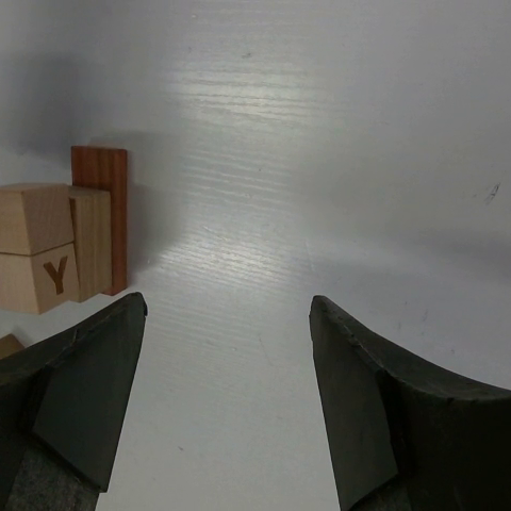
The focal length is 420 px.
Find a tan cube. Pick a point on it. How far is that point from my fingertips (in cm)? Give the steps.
Where the fingertips would meet: at (225, 305), depth ≈ 14.9 cm
Tan cube: at (25, 217), depth ≈ 18.8 cm
Ahead = object depth − fingertip depth = 18.8 − 14.9 = 3.9 cm
Right of the fingertips ≈ -9.2 cm
Down from the fingertips ≈ -3.5 cm
Distance = √(ahead² + right² + down²) = √(3.9² + (-9.2)² + (-3.5)²) = 10.6 cm
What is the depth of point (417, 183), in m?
0.197
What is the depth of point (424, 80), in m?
0.185
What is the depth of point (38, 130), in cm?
26.4
